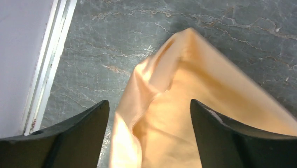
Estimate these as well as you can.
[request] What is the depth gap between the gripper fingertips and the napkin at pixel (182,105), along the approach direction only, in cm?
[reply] The napkin at pixel (182,105) is 6.6 cm ahead.
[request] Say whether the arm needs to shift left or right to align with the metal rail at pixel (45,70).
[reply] My answer: left.
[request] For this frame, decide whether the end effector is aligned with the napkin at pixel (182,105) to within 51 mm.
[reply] no
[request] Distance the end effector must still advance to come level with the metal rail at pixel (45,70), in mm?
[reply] Approx. 145 mm.
